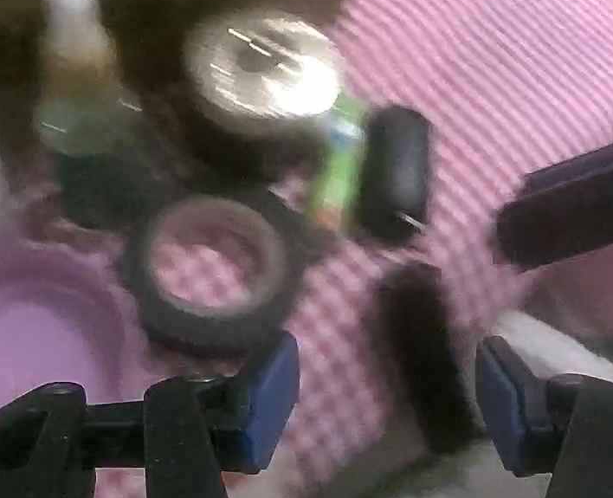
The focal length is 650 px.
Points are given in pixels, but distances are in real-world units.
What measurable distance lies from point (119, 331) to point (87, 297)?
16 millimetres

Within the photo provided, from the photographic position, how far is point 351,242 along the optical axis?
0.240 metres

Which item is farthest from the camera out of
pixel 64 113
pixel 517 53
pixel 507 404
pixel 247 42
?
pixel 517 53

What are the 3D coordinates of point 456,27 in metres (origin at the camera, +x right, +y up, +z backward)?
(0.074, 0.112, -0.310)

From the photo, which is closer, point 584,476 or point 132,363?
point 584,476

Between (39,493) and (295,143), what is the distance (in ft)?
0.549

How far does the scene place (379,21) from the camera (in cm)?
30.1

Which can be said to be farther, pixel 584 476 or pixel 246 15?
pixel 246 15

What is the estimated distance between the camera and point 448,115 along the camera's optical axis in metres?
0.279

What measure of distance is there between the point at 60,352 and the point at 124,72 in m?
0.097

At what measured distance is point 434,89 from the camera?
28.6 centimetres

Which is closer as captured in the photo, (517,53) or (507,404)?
(507,404)

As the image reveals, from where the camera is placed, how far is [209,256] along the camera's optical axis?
22.8cm

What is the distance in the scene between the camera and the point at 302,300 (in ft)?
0.734

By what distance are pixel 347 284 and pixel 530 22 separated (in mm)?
196

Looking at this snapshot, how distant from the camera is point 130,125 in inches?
7.14

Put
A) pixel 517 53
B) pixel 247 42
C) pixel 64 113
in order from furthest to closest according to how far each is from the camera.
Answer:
pixel 517 53, pixel 247 42, pixel 64 113

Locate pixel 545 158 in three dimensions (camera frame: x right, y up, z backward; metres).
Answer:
(0.106, 0.040, -0.275)

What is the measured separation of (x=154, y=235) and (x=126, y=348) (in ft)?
0.133

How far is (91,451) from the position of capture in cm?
9.7

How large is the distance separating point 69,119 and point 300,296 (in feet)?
0.313

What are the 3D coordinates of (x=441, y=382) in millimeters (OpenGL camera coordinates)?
(46, -46, -220)

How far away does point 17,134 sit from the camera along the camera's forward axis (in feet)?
0.681
